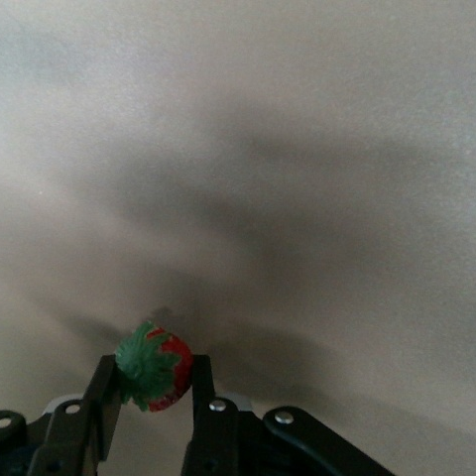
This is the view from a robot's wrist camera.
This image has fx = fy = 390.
The strawberry at (158, 371) width in centimetres? Answer in JSON.

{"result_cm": 3.3}

I'd like the distance from the camera to the strawberry at (158, 371). (Unit: centimetres) Answer in JSON.

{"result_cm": 14.5}

